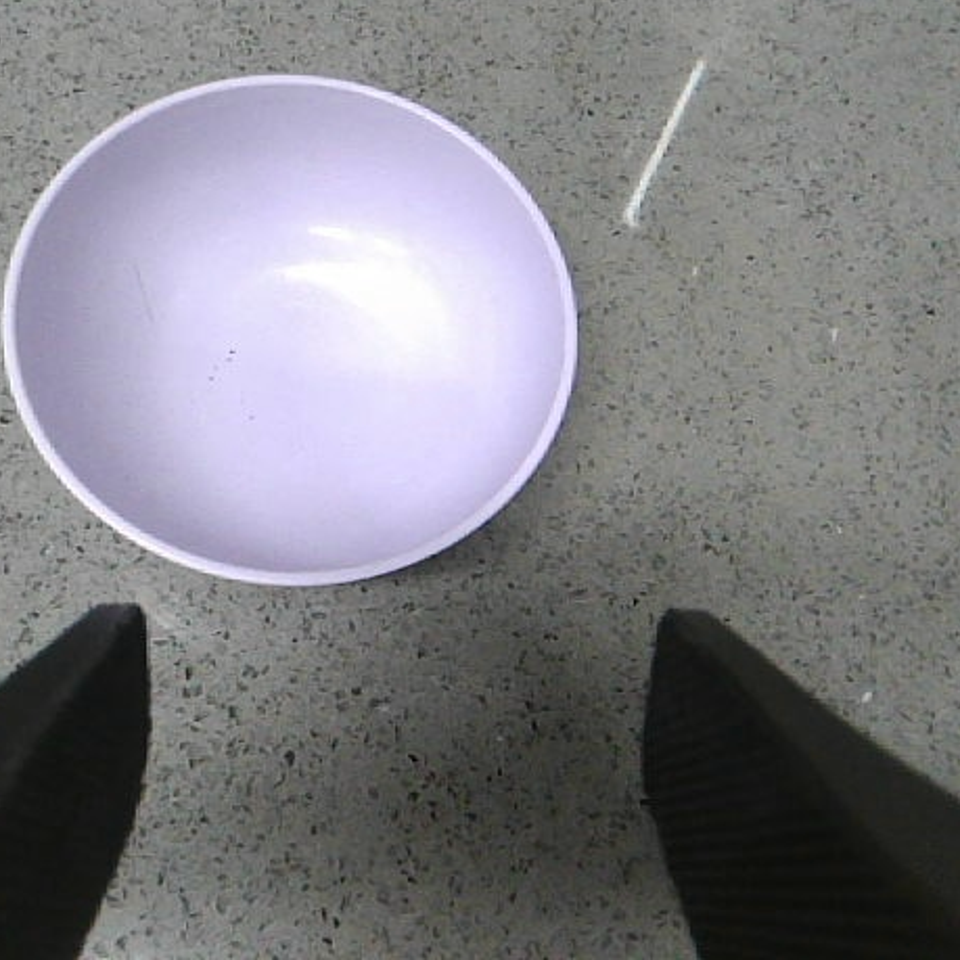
width across the bowl located at x=289, y=302:
5.2 inches
the bowl located at x=289, y=302 camera distance:
11.6 inches
